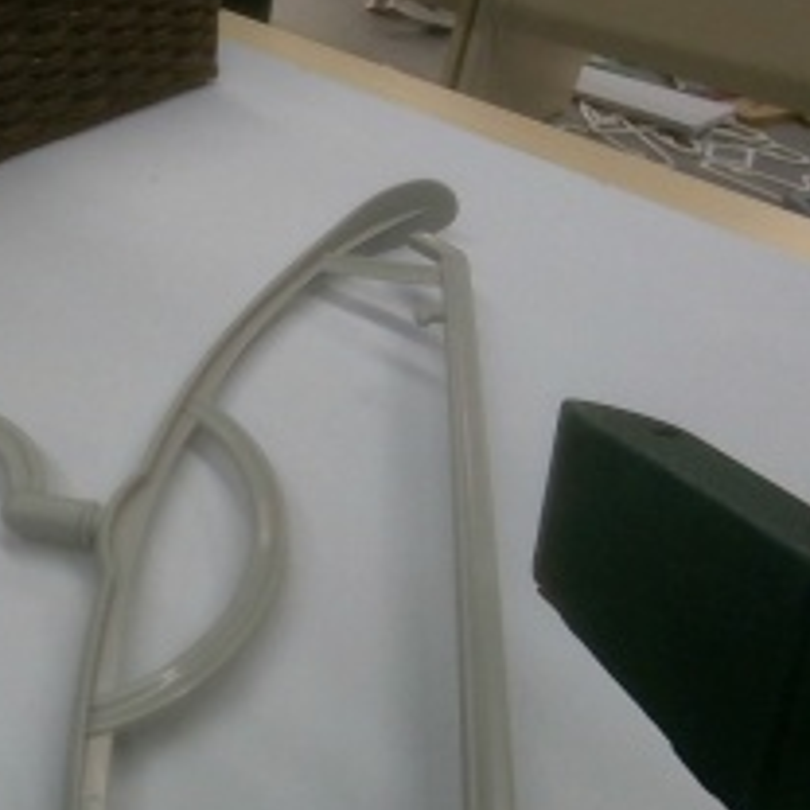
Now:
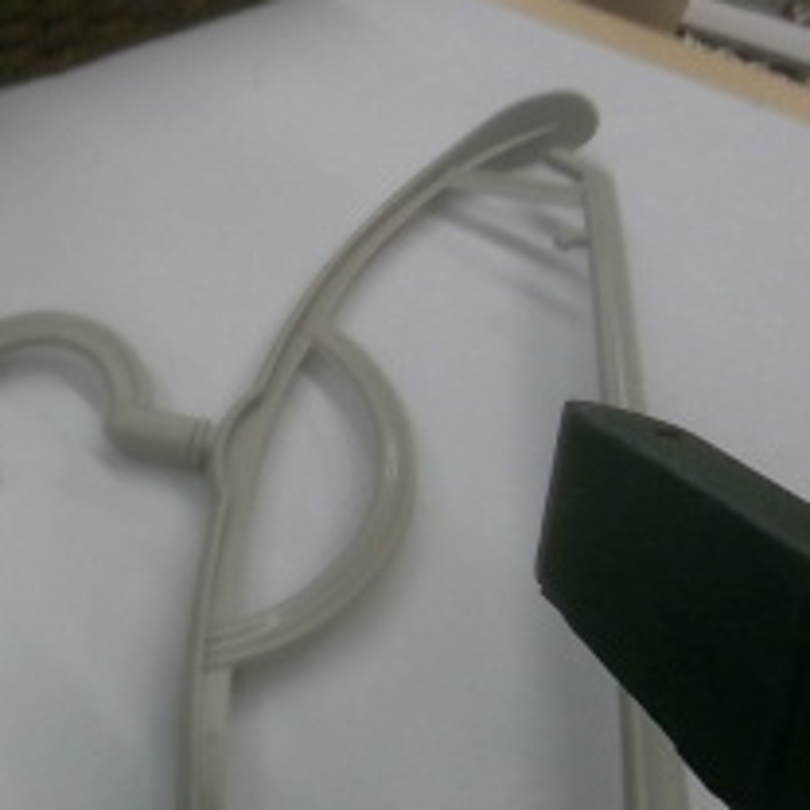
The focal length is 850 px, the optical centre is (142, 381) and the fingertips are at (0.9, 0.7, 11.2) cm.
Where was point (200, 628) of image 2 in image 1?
[85, 698]
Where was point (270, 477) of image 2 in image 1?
[155, 550]
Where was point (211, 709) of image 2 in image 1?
[94, 774]
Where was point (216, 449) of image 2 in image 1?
[102, 529]
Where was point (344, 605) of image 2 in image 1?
[220, 667]
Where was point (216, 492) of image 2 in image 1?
[102, 569]
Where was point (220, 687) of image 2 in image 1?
[102, 752]
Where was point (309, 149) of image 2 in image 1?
[200, 239]
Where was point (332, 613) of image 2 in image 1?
[209, 675]
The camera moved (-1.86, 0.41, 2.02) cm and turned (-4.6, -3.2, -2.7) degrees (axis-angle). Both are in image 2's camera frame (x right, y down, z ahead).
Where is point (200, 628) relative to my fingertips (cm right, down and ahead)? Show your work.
Match in image 1: (85, 698)
Lens distortion: small
Without the rotation = (85, 698) rotated by (4.6, 3.2, 2.7) degrees = (121, 620)
Disparity in x = 121 - 200 = -79 px
Pixels from centre = 121 - 142 = -21 px
Depth = (focal length * move right - pixels from centre * move ahead) / disparity = (850 * (-1.86) - (-21) * 2.02) / (-79) = (-1581 - (-42.42)) / (-79) = -1538.58 / (-79) = 19.5 cm
Right of the camera = (x - centre x) * depth / focal length = (200 - 142) * 19.5 / 850 = 1.3 cm
Down from the camera = (y - centre y) * depth / focal length = (628 - 381) * 19.5 / 850 = 5.7 cm
From the fingertips = (right, down, depth) - fingertips = (1.3, 5.7, 19.5) - (0.9, 0.7, 11.2) = (0.4, 5.0, 8.3) cm
If I closed now, would that point be between the fingertips? no
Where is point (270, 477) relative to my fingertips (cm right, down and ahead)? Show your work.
Match in image 1: (155, 550)
Lens distortion: small
Without the rotation = (155, 550) rotated by (4.6, 3.2, 2.7) degrees = (196, 482)
Disparity in x = 196 - 270 = -74 px
Pixels from centre = 196 - 142 = 54 px
Depth = (focal length * move right - pixels from centre * move ahead) / disparity = (850 * (-1.86) - 54 * 2.02) / (-74) = (-1581 - 109.08) / (-74) = -1690.08 / (-74) = 22.8 cm
Right of the camera = (x - centre x) * depth / focal length = (270 - 142) * 22.8 / 850 = 3.4 cm
Down from the camera = (y - centre y) * depth / focal length = (477 - 381) * 22.8 / 850 = 2.6 cm
From the fingertips = (right, down, depth) - fingertips = (3.4, 2.6, 22.8) - (0.9, 0.7, 11.2) = (2.5, 1.9, 11.6) cm
If I closed now, would that point be between the fingertips? no
